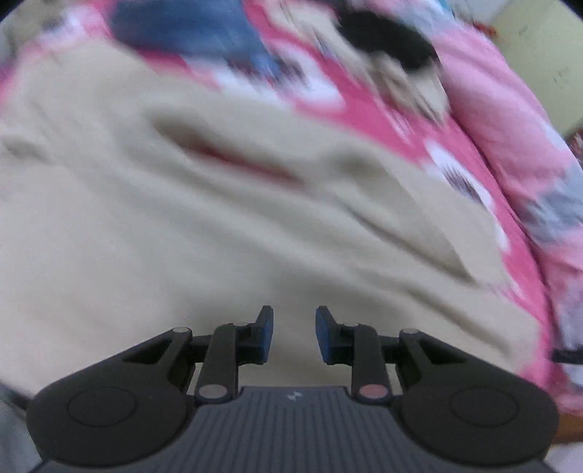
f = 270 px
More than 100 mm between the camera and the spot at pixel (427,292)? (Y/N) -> Y.
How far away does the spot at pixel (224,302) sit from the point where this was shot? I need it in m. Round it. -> 0.18 m.
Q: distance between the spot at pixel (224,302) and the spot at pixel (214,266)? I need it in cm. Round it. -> 3 cm.
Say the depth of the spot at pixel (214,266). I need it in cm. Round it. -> 19 cm.
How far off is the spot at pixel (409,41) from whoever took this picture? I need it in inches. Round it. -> 16 in.
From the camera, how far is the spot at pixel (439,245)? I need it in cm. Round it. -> 29 cm.
